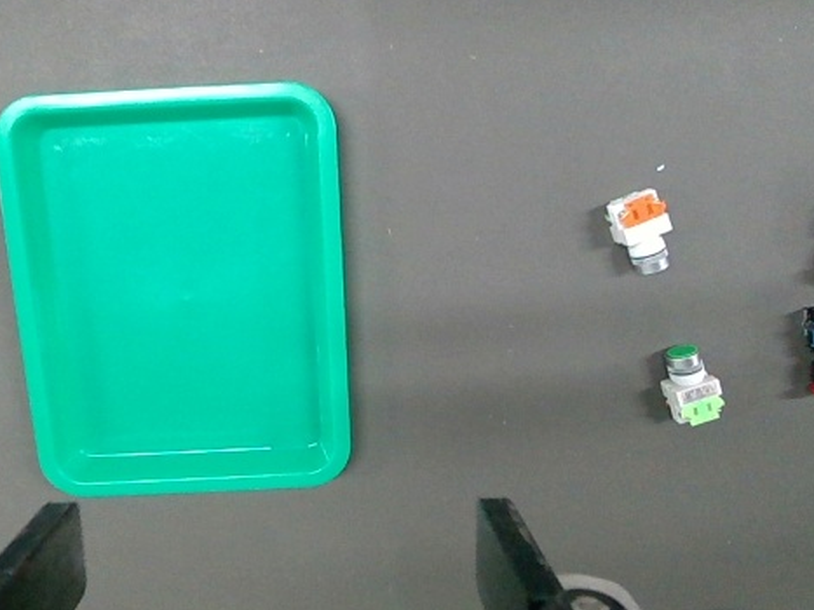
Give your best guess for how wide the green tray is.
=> 26.2 centimetres
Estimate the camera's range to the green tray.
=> 55.6 centimetres
